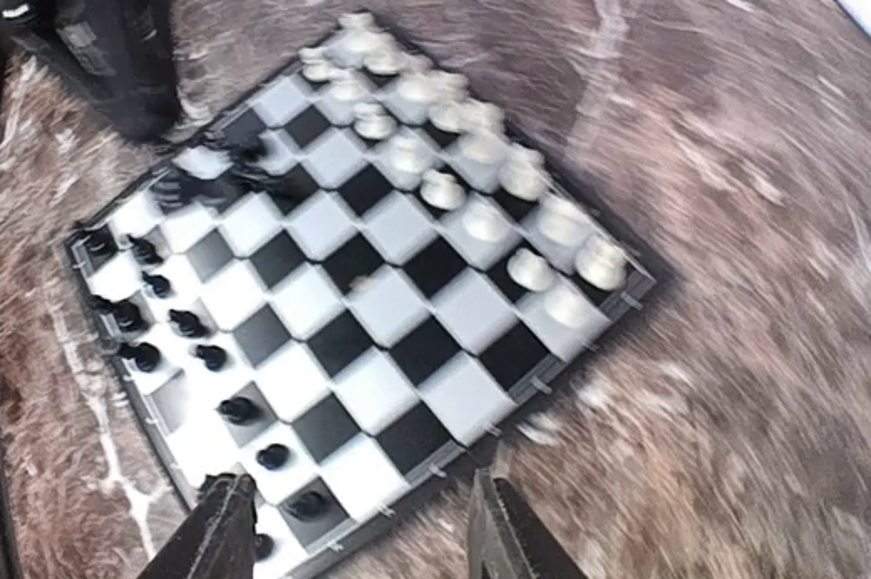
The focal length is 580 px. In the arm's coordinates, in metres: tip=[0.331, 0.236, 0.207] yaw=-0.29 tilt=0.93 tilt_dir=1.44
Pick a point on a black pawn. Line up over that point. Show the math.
Black pawn: pixel (272, 457)
Spot straight below the gripper: (444, 489)
Gap right in the image ~ -0.086 m
Gap up in the image ~ 0.017 m
Image right, in the arm's axes = (cos(yaw), sin(yaw)) = (cos(-0.29), sin(-0.29)) = (0.958, -0.286)
Image up, in the arm's axes = (-sin(yaw), cos(yaw)) = (0.286, 0.958)
Move = gap right * image right + gap up * image up = -0.086 * (0.958, -0.286) + 0.017 * (0.286, 0.958) = (-0.078, 0.041) m
Target = tip + move = (0.331, 0.236) + (-0.078, 0.041) = (0.253, 0.277) m
Length of the move = sqrt((-0.078)**2 + 0.041**2) = 0.088 m
Lined up to begin with (within 0.02 m)? 0.088 >= 0.02, so no
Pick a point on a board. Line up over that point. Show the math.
Board: pixel (377, 335)
Spot straight below the gripper: (444, 489)
Gap right in the image ~ -0.031 m
Gap up in the image ~ 0.080 m
Image right, in the arm's axes = (cos(yaw), sin(yaw)) = (cos(-0.29), sin(-0.29)) = (0.958, -0.286)
Image up, in the arm's axes = (-sin(yaw), cos(yaw)) = (0.286, 0.958)
Move = gap right * image right + gap up * image up = -0.031 * (0.958, -0.286) + 0.080 * (0.286, 0.958) = (-0.007, 0.086) m
Target = tip + move = (0.331, 0.236) + (-0.007, 0.086) = (0.324, 0.322) m
Length of the move = sqrt((-0.007)**2 + 0.086**2) = 0.086 m
Lined up to begin with (within 0.02 m)? 0.086 >= 0.02, so no
